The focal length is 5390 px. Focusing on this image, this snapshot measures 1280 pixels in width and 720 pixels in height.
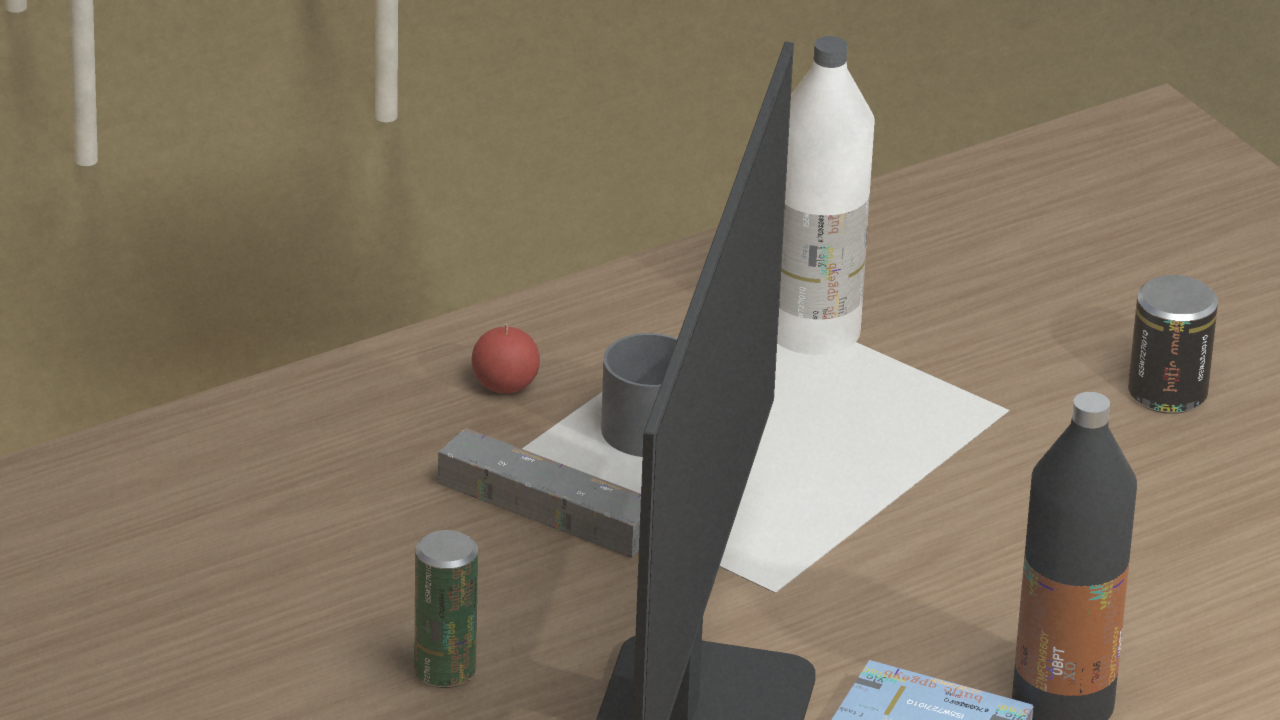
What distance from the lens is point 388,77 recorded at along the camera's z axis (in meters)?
6.63

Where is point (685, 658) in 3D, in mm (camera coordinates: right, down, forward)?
(37, 243, 4385)

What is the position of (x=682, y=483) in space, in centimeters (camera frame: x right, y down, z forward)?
(3.3, 9.7, 422.5)

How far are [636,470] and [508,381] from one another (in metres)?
0.16

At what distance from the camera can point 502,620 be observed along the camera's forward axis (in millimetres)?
4680

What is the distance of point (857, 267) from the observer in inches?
196.82

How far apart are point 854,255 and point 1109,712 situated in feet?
1.96

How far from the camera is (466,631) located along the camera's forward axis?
14.987 ft

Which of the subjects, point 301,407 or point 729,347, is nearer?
point 729,347

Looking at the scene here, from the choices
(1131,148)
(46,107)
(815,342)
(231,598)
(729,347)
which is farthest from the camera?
(46,107)

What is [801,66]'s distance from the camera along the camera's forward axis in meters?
6.80

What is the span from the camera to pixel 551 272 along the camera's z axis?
6.39 metres

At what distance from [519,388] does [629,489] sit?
214mm

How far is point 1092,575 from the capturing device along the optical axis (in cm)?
448.2

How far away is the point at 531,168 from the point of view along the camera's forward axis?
658.5cm

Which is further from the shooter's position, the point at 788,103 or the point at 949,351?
the point at 949,351

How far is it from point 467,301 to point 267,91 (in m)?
0.53
